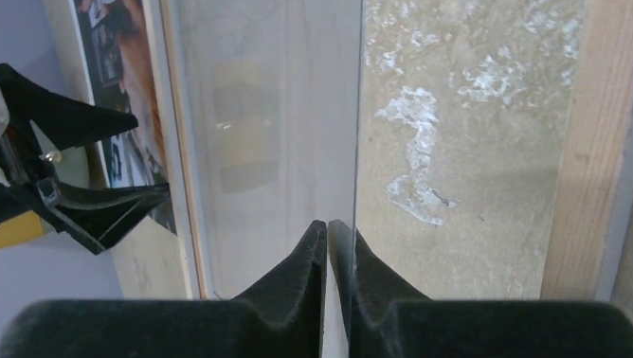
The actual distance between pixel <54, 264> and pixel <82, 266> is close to five centimetres.
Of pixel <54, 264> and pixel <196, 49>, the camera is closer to pixel <196, 49>.
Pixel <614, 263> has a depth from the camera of twelve centimetres.
